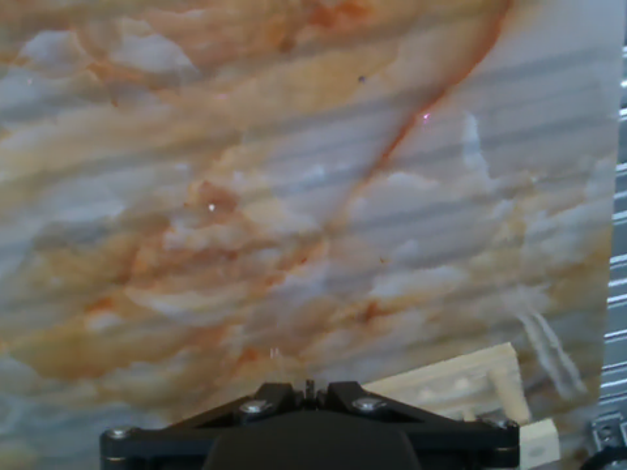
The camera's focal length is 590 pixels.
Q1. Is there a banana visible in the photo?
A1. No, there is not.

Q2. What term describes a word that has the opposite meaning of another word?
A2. An antonym

Q3. I'm trying to tell which is farther from the camera, the spot @ [540, 346] or the surface at [332, 129].
A3. That would be the spot @ [540, 346].

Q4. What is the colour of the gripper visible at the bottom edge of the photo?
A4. The gripper is black.

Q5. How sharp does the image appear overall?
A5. The image appears somewhat soft and slightly blurred.

Q6. Give me the direct distance from the surface at [332, 129] to the spot @ [540, 346]. Measure in millimetres. Roughly is fine.
A6. It comes to 255mm.

Q7. I'm trying to tell which is farther from the camera, the surface at [5, 353] or the surface at [477, 410].
A7. The surface at [477, 410] is deeper.

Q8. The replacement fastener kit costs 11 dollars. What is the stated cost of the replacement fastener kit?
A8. 11 dollars

